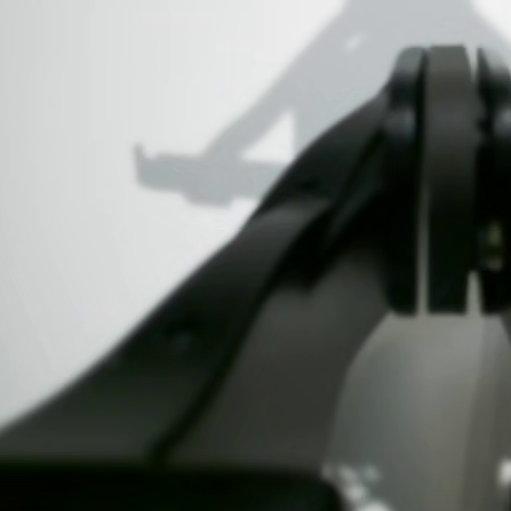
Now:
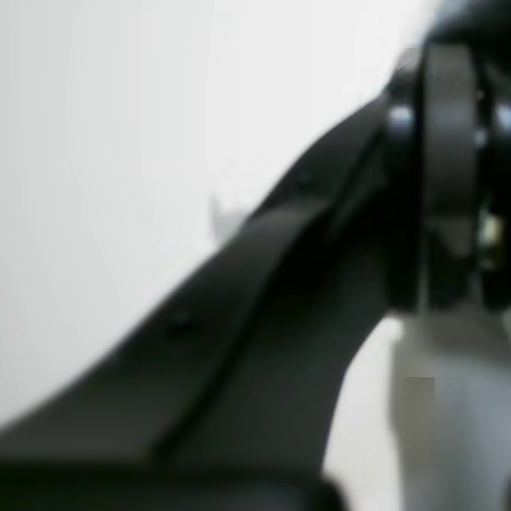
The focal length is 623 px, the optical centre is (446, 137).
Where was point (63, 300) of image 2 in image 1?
[121, 182]
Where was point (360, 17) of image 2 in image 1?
out of view
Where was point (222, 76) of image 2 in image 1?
out of view
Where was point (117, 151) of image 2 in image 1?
[228, 37]
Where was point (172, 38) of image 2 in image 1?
out of view
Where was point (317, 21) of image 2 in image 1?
out of view
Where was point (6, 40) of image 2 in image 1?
out of view
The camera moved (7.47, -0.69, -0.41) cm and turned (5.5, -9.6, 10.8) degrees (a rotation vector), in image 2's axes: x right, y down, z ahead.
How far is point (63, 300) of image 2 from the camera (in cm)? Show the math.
Same point in image 1: (121, 182)
Lens distortion: small
With the camera's turn undone = (121, 182) rotated by (-5.5, 9.6, -10.8) degrees = (258, 285)
Parallax in x = 258 - 63 = 195 px
Pixels from centre = 258 - 446 = -188 px
Depth = (focal length · move right - pixels from centre · move ahead) / parallax = (623 · 7.47 - (-188) · (-0.41)) / 195 = (4653.81 - 77.08) / 195 = 4576.73 / 195 = 23.5 cm
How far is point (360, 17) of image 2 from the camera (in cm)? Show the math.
Same point in image 1: out of view, so can't triangulate
Estimated depth ≈ 17.1 cm
